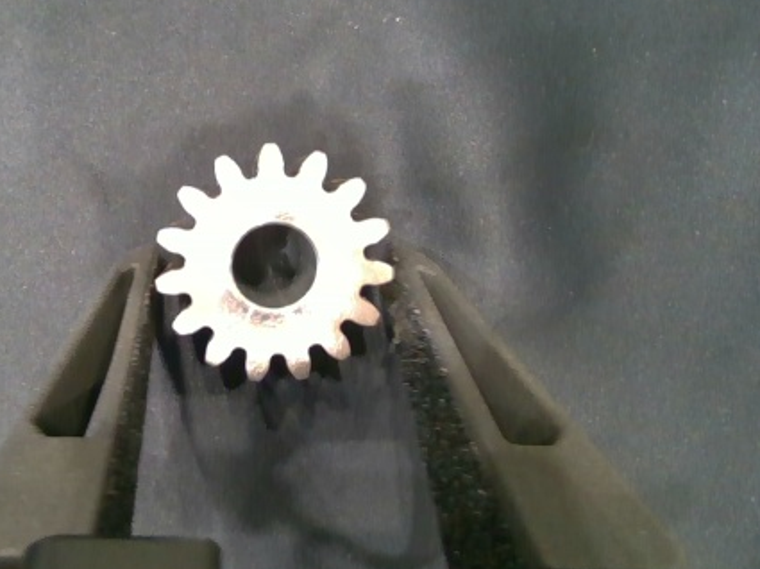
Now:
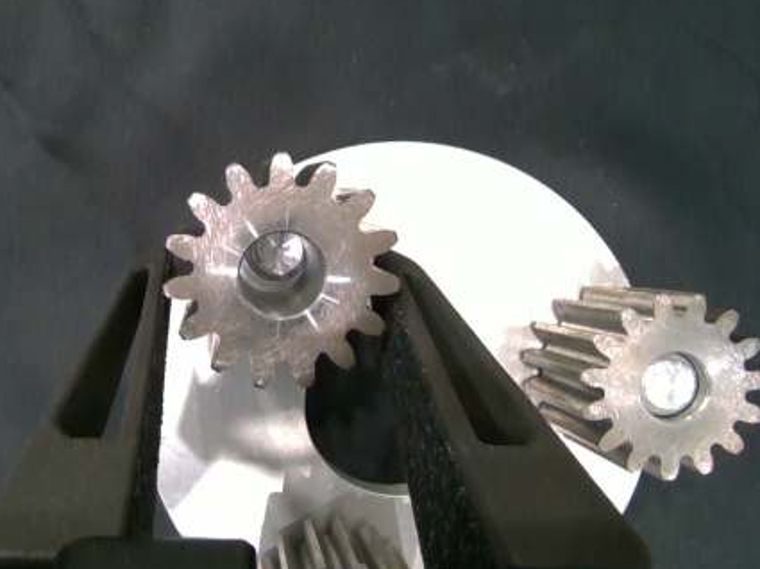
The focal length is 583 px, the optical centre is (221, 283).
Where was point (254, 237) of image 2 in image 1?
moved
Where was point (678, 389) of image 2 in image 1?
out of view
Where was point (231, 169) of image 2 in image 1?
moved
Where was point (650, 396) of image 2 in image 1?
out of view
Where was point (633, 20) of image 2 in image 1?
out of view
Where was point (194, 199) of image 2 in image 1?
moved
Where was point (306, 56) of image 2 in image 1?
out of view
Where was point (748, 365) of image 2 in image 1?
out of view
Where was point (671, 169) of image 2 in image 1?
out of view
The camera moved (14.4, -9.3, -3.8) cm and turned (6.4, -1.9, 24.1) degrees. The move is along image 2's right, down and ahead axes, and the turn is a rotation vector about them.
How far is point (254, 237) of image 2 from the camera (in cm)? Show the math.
In image 1: it moved, so can't triangulate
Depth ≈ 10.3 cm
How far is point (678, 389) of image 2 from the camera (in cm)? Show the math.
In image 1: out of view, so can't triangulate
Depth ≈ 12.7 cm
